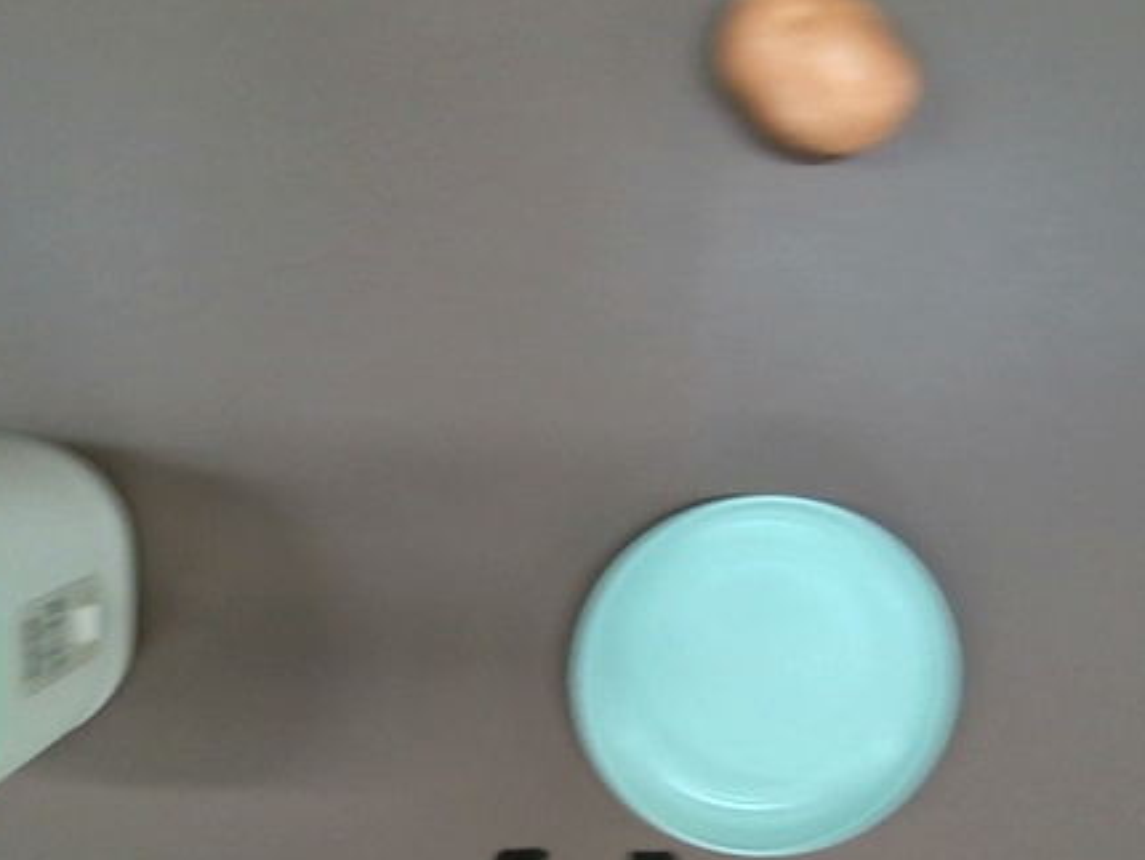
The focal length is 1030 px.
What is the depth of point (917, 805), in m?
0.582
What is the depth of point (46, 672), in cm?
45.4
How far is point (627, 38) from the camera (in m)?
0.511
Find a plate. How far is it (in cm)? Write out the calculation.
Position in the image: (768, 648)
Edges: (571, 674), (959, 674)
Size in the image = 959 - 571 = 388 px
Real size ≈ 20.6 cm
Depth = focal length × real size / size in the image = 1030 × 20.6 / 388 = 54.7 cm
